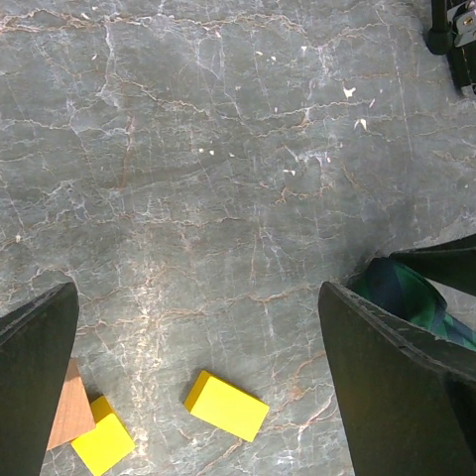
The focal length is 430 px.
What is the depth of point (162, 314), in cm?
25.6
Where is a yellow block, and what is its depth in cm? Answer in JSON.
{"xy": [218, 404], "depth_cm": 26.0}
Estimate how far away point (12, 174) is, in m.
0.220
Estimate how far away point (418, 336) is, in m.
0.096
